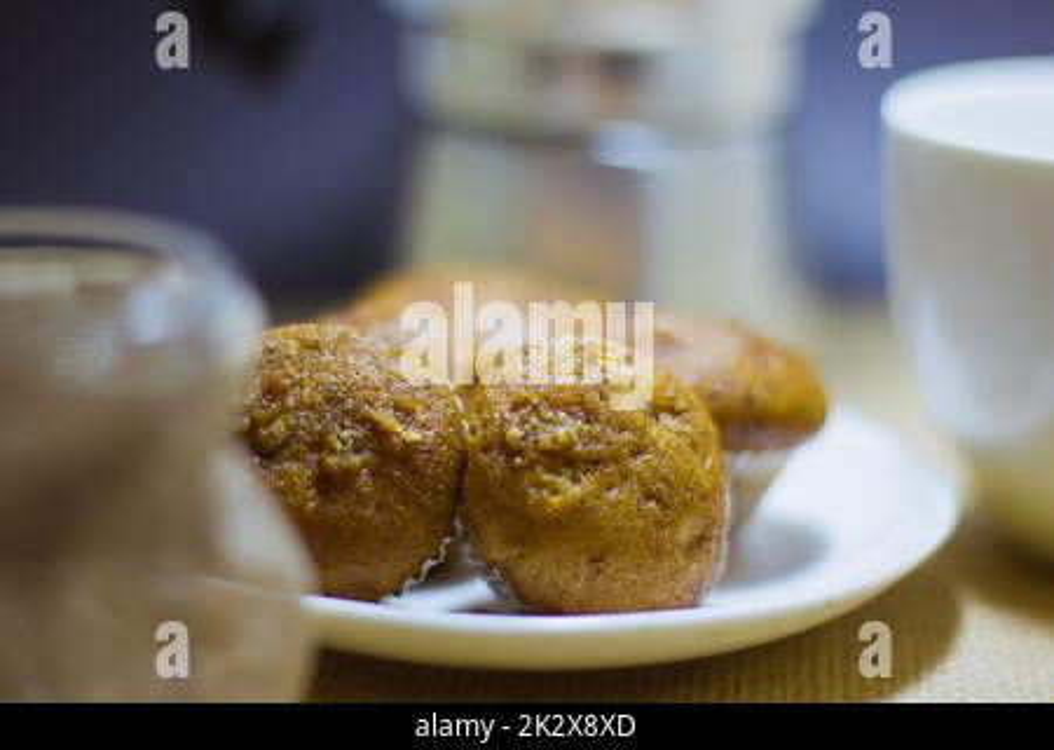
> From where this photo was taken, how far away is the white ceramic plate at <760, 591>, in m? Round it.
0.47 m
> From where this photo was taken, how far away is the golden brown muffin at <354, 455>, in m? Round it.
0.43 m
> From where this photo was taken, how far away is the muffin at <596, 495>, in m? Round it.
0.43 m
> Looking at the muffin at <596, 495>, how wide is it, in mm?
51 mm
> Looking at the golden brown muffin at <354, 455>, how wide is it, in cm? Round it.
5 cm
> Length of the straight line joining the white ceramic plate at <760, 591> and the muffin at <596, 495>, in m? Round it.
0.06 m
